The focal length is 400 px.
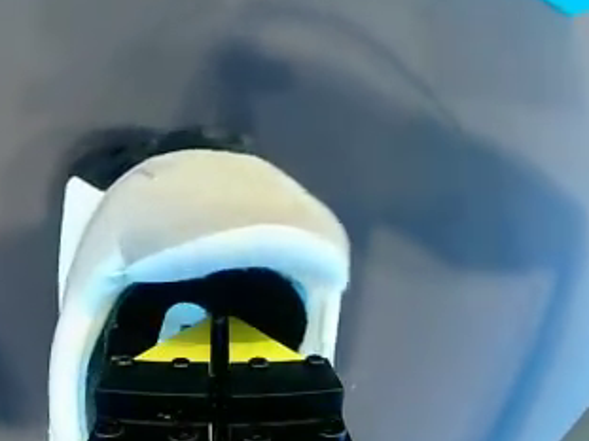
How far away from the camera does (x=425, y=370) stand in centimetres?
27.1

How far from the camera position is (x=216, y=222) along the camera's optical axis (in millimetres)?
74

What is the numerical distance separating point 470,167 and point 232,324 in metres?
0.244

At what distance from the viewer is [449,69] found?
270mm

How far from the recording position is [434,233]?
264mm

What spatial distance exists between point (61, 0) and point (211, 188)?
0.147m

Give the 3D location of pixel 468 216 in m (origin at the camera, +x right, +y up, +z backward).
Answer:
(0.133, 0.000, -0.283)

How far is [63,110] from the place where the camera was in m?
0.151

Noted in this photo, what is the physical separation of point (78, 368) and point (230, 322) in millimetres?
42

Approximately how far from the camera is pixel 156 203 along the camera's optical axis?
0.266ft

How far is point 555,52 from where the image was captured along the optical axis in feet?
1.241

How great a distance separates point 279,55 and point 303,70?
0.054ft

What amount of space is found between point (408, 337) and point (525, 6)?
36.7 cm

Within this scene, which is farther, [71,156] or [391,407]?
[391,407]

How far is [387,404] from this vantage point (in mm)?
256

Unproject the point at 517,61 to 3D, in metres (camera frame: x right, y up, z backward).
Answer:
(0.226, 0.143, -0.325)

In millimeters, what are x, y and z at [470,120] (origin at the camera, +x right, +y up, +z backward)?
(139, 72, -282)

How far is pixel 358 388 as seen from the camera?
24.1 centimetres

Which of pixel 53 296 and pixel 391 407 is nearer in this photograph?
pixel 53 296

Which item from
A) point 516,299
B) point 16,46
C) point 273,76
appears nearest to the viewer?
point 16,46

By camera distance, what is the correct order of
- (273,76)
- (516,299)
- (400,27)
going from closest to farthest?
(273,76), (400,27), (516,299)

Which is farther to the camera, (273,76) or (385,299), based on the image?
(385,299)

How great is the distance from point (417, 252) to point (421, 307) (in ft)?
0.129
